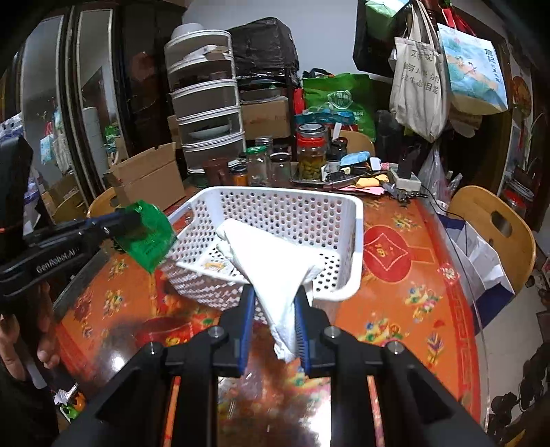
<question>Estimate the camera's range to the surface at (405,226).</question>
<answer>Maybe 446 mm.</answer>
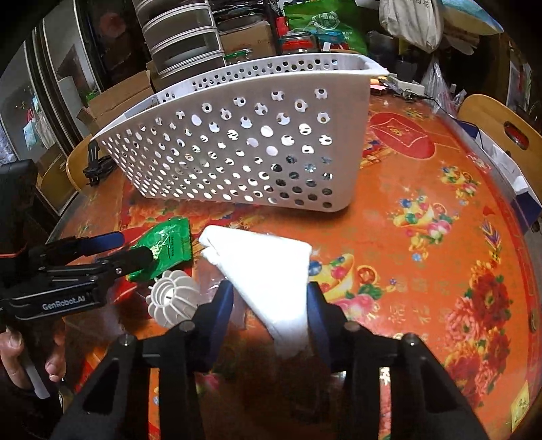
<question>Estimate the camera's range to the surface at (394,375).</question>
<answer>Maybe 57 mm.</answer>
